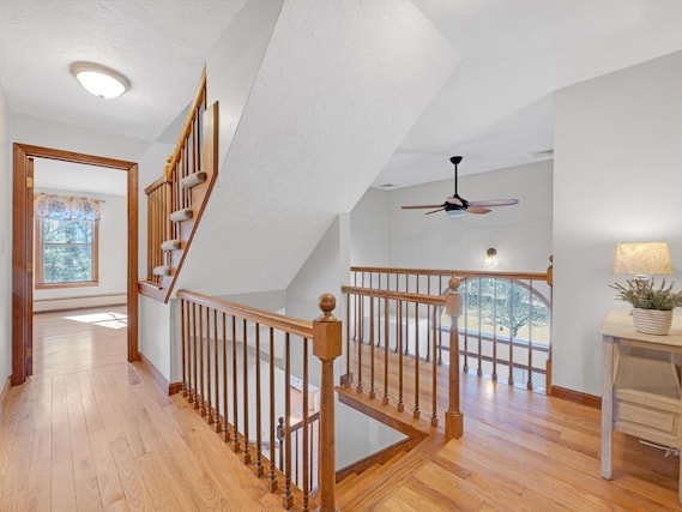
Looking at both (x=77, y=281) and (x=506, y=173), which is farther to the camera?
(x=77, y=281)

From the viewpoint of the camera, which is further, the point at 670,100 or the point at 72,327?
the point at 72,327

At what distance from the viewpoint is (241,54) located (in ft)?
5.75

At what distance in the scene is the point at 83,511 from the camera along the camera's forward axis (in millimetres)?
1445

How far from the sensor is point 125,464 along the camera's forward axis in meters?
1.77

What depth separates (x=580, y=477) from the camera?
1796 millimetres

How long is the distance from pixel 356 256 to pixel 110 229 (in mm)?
5313

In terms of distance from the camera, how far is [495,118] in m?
3.34

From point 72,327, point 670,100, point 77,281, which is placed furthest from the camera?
point 77,281

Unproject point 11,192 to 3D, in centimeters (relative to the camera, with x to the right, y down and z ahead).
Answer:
(-279, -54, 270)

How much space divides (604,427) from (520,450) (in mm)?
497

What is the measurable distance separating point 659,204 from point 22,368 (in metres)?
5.13

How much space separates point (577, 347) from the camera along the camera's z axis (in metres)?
2.67

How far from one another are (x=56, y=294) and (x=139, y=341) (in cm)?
434

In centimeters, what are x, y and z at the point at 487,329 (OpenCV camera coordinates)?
(268, 135, 630)

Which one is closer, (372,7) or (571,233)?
(372,7)

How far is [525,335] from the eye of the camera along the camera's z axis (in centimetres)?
632

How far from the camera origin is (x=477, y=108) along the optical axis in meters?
3.09

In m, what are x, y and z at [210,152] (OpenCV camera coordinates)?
(-0.81, -0.64, 2.04)

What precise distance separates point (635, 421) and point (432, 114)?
2.69m

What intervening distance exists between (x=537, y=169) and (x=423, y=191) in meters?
1.91

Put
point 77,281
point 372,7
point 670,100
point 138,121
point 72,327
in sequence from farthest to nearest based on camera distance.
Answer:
point 77,281 > point 72,327 > point 138,121 > point 670,100 > point 372,7

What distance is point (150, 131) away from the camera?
331 cm
